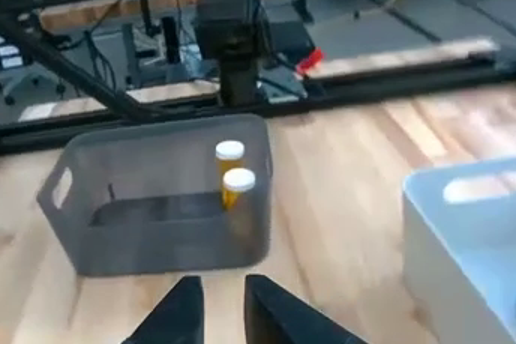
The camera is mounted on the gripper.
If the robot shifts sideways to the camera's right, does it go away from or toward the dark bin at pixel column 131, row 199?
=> Away from.
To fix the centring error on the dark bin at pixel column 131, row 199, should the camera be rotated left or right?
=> Left.
